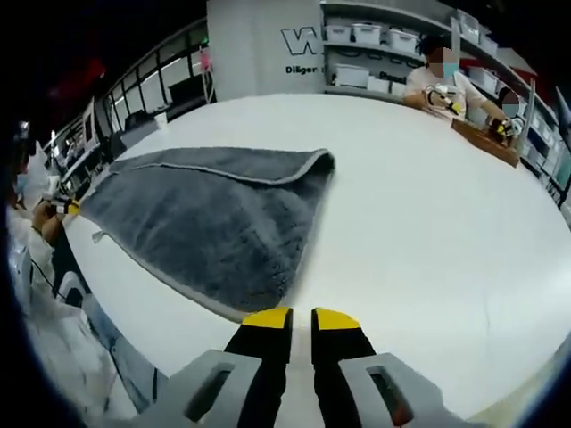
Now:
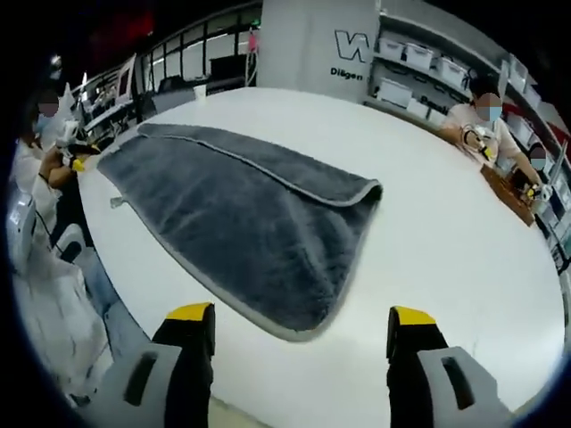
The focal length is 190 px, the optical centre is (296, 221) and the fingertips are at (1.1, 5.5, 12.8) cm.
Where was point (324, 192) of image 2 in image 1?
[272, 174]
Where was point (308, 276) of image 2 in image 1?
[260, 255]
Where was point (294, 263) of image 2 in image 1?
[247, 246]
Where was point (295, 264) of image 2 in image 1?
[248, 246]
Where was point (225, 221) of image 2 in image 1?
[185, 224]
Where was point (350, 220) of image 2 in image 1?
[303, 194]
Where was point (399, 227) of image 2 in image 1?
[360, 190]
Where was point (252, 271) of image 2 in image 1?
[210, 263]
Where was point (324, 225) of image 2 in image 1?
[275, 204]
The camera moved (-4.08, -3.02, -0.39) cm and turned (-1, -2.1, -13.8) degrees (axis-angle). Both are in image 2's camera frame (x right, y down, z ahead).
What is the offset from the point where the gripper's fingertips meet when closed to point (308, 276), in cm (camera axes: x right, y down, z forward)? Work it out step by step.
Same point in image 1: (260, 255)
Lens distortion: small
Without the rotation = (260, 255) rotated by (1, 2.1, 13.8) degrees = (261, 243)
Shift in x = 261 - 308 = -47 px
Pixels from centre = 261 - 296 = -35 px
Depth = (focal length * move right - pixels from centre * move ahead) / shift = (190 * (-4.08) - (-35) * (-0.39)) / (-47) = (-775.2 - 13.65) / (-47) = -788.85 / (-47) = 16.8 cm
Right of the camera = (x - centre x) * depth / focal length = (308 - 296) * 16.8 / 190 = 1.1 cm
Down from the camera = (y - centre y) * depth / focal length = (276 - 221) * 16.8 / 190 = 4.9 cm
From the fingertips = (right, down, depth) - fingertips = (1.1, 4.9, 16.8) - (1.1, 5.5, 12.8) = (0.0, -0.6, 4.0) cm
Between the fingers? no
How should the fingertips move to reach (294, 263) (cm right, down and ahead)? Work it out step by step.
Same point in image 1: (247, 246)
Lens distortion: small
Without the rotation = (247, 246) rotated by (1, 2.1, 13.8) degrees = (250, 231)
Shift in x = 250 - 294 = -44 px
Pixels from centre = 250 - 296 = -46 px
Depth = (focal length * move right - pixels from centre * move ahead) / shift = (190 * (-4.08) - (-46) * (-0.39)) / (-44) = (-775.2 - 17.94) / (-44) = -793.14 / (-44) = 18.0 cm
Right of the camera = (x - centre x) * depth / focal length = (294 - 296) * 18.0 / 190 = -0.2 cm
Down from the camera = (y - centre y) * depth / focal length = (263 - 221) * 18.0 / 190 = 4.0 cm
From the fingertips = (right, down, depth) - fingertips = (-0.2, 4.0, 18.0) - (1.1, 5.5, 12.8) = (-1.3, -1.5, 5.2) cm
Between the fingers? no
